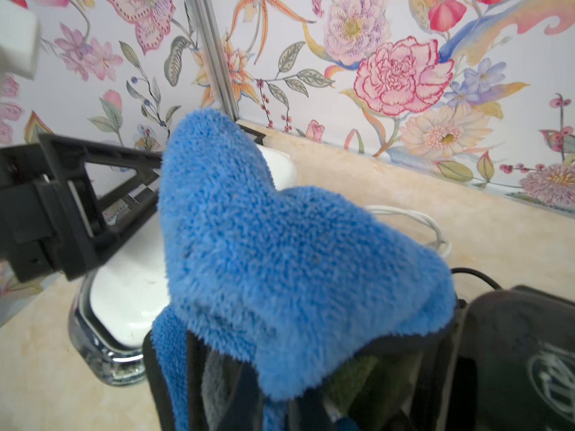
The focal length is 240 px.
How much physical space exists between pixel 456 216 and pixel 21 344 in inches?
29.68

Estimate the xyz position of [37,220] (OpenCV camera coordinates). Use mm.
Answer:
(-126, 2, 113)

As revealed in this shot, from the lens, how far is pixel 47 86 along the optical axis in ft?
1.209

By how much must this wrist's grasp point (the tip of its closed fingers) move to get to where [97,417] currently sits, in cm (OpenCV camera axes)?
(-24.3, 20.0, 21.2)

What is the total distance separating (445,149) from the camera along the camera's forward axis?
0.486 metres

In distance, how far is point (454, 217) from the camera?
1.455 ft

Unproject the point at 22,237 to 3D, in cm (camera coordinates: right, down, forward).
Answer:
(-13.2, 1.0, 11.2)

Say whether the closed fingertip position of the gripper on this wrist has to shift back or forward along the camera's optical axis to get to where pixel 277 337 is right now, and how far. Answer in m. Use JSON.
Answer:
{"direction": "back", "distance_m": 0.033}

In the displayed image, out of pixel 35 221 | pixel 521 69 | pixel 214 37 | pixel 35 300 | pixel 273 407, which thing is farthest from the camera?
pixel 214 37

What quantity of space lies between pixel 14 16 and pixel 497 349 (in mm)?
296

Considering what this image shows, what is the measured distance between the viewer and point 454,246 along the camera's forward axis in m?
0.414

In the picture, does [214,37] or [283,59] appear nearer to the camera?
[283,59]

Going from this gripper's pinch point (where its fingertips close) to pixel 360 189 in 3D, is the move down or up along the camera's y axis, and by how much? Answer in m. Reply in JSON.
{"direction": "up", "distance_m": 0.098}

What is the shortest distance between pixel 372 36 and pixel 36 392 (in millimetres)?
730

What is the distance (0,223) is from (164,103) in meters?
0.526

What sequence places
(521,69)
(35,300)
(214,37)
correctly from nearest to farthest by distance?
1. (521,69)
2. (35,300)
3. (214,37)

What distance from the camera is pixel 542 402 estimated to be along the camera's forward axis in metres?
0.111

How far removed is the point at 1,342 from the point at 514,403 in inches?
24.99

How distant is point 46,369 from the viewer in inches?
13.61

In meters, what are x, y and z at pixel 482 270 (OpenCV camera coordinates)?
(0.294, 0.076, 0.387)

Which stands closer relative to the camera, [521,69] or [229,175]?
[229,175]

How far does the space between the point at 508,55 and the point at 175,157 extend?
1.590 ft

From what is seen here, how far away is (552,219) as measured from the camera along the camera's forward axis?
0.428 m

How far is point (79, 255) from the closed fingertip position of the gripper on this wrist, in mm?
107

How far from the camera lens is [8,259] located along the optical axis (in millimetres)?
113

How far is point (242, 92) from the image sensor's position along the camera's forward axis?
64.4 cm

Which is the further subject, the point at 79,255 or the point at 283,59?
the point at 283,59
